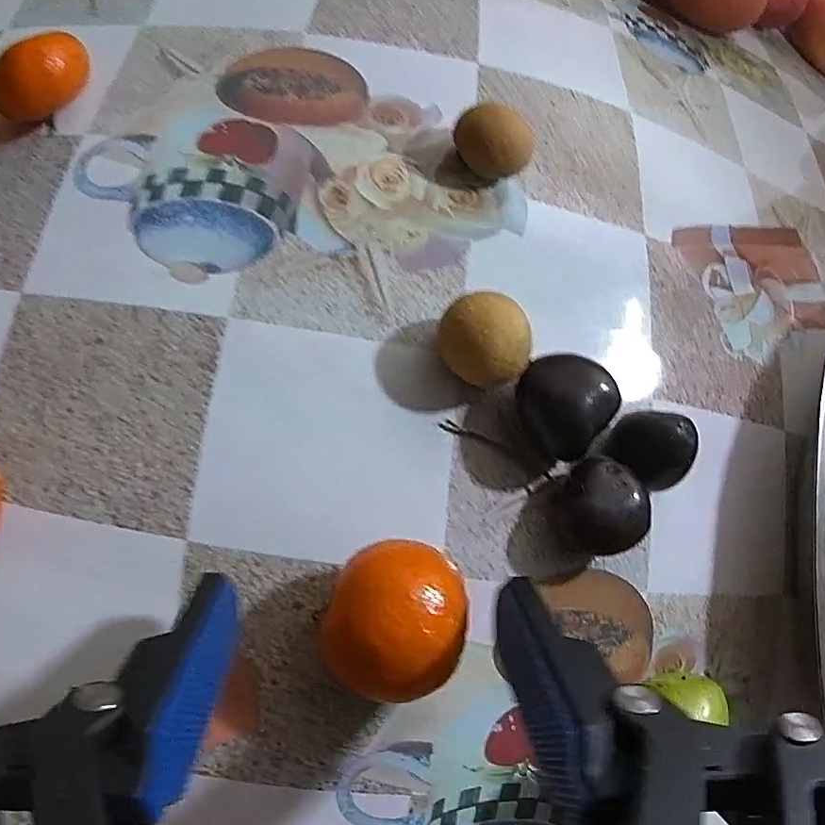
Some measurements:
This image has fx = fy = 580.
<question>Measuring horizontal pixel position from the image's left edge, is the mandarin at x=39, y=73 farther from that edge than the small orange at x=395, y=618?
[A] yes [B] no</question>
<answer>[B]</answer>
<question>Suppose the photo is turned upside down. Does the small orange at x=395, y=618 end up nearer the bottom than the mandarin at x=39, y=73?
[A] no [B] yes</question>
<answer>[A]</answer>
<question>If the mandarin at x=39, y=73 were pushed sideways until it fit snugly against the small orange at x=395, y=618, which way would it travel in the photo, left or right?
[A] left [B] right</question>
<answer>[B]</answer>
